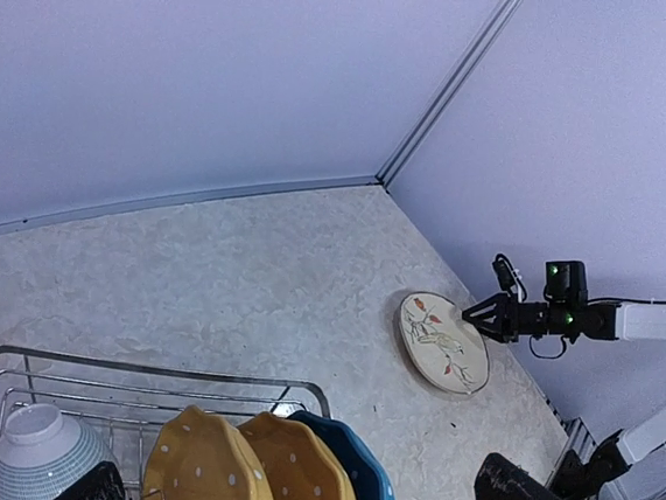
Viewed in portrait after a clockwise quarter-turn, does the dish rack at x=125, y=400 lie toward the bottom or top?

Top.

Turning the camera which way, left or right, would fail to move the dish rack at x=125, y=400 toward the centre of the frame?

Right.

